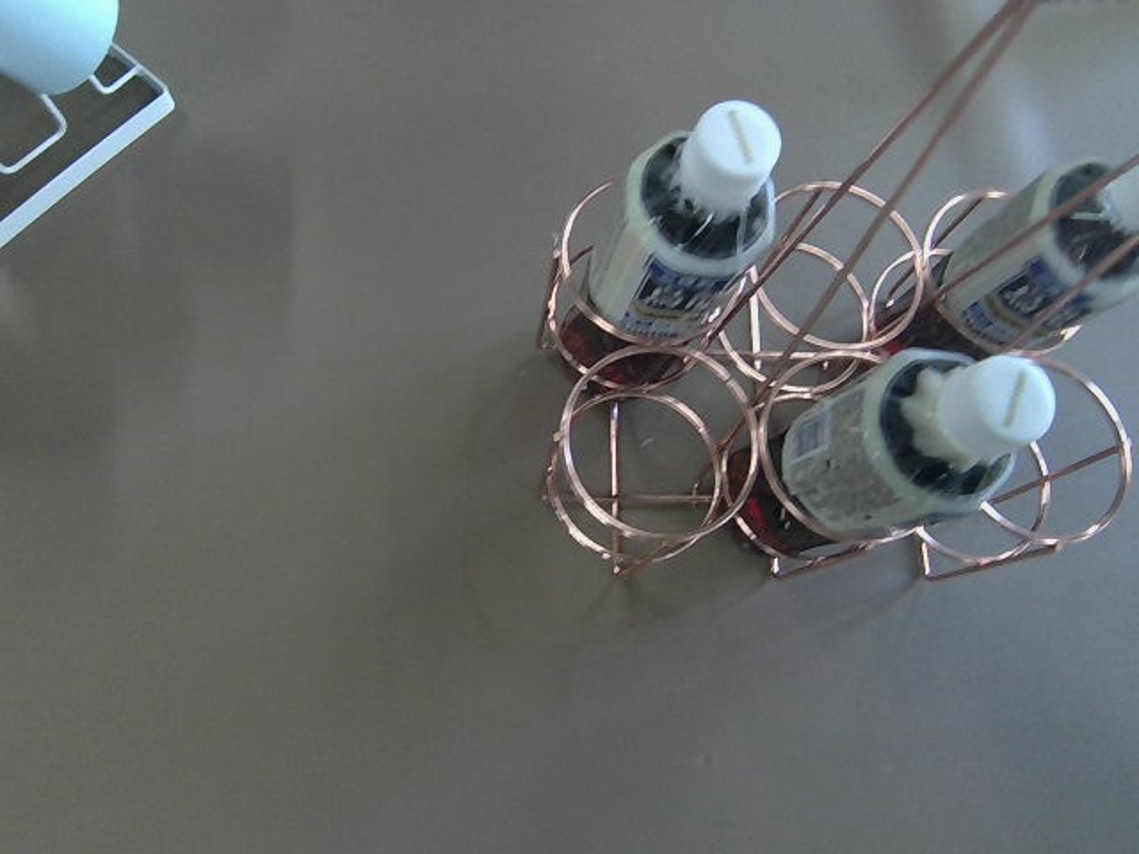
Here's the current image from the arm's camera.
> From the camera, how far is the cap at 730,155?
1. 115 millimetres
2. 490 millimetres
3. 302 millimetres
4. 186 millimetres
3.
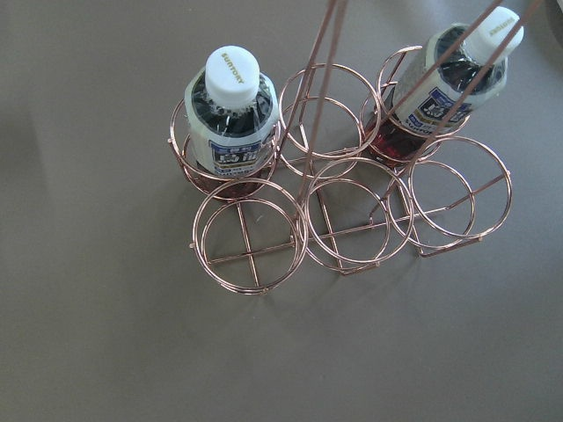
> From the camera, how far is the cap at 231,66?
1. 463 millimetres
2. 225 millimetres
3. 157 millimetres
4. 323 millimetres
2.
